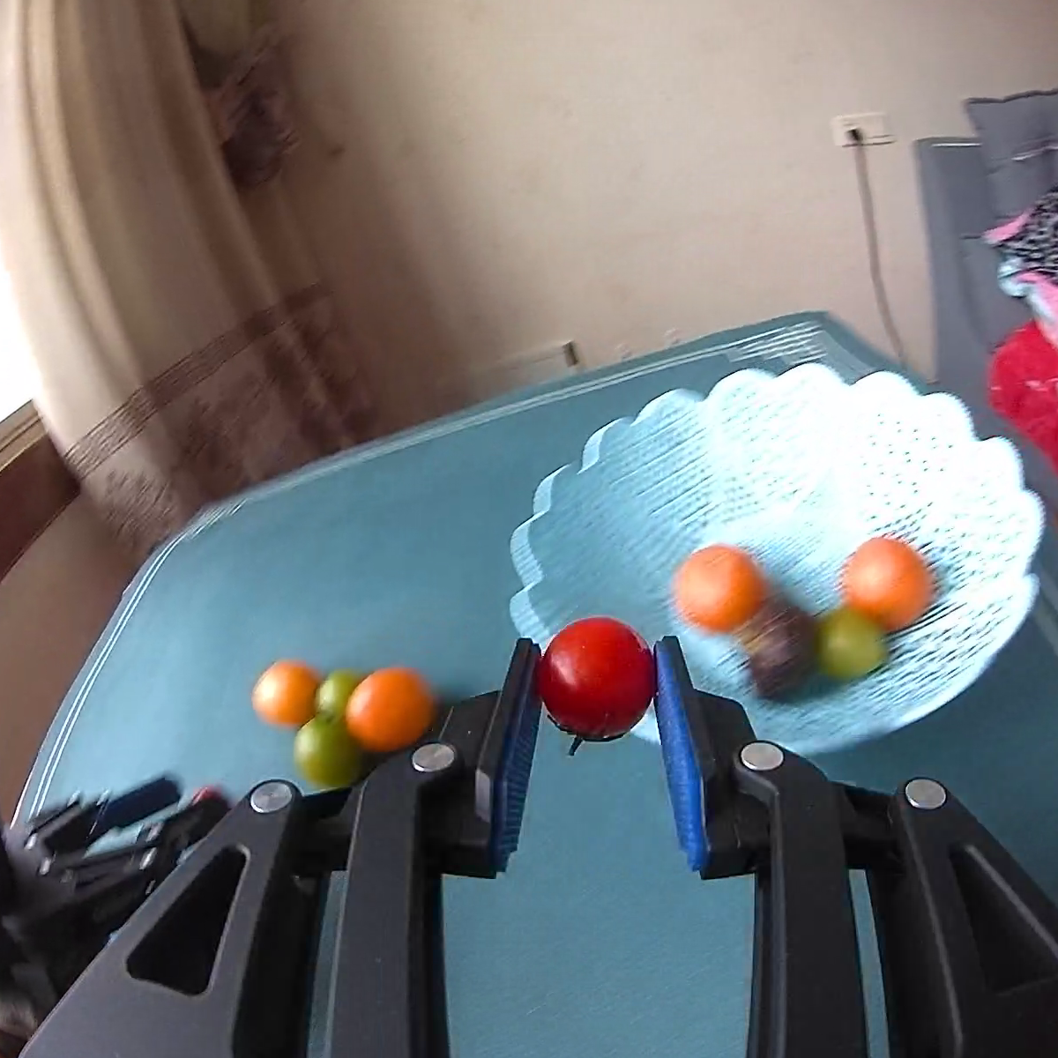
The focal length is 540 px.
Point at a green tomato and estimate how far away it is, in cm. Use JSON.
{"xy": [849, 640], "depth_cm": 17.9}
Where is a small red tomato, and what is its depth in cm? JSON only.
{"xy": [594, 667], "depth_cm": 11.1}
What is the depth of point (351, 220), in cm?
118.3
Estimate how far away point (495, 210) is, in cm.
121.5
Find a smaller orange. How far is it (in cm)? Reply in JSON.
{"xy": [389, 707], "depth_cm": 22.0}
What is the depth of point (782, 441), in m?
0.28
